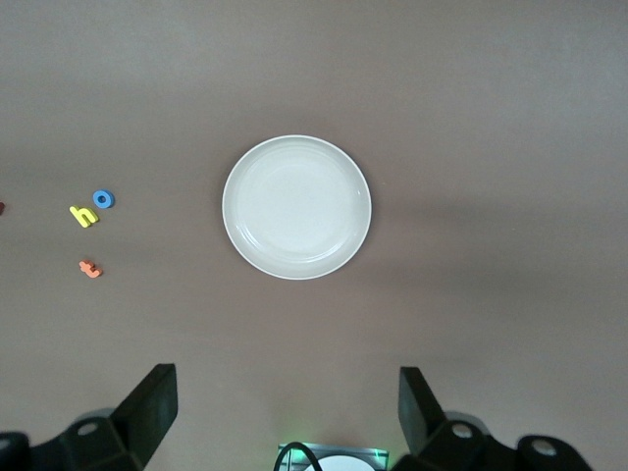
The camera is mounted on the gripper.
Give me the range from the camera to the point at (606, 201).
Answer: 52.1 centimeters
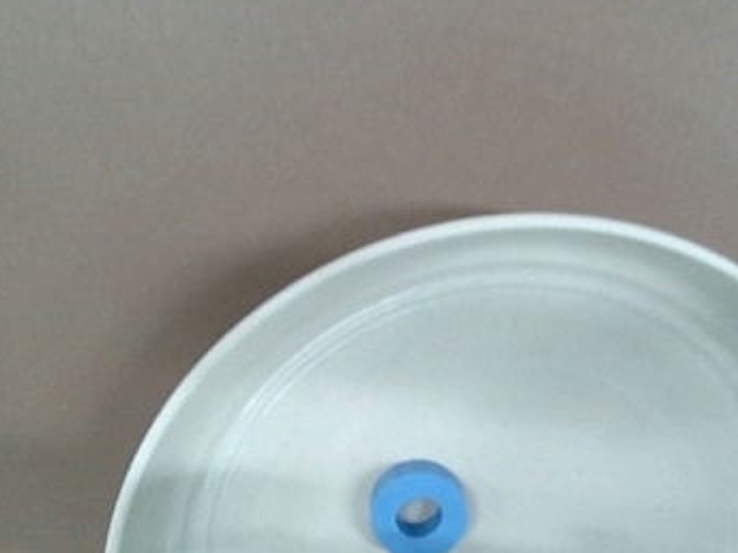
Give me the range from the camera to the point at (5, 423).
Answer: 21.1 centimeters
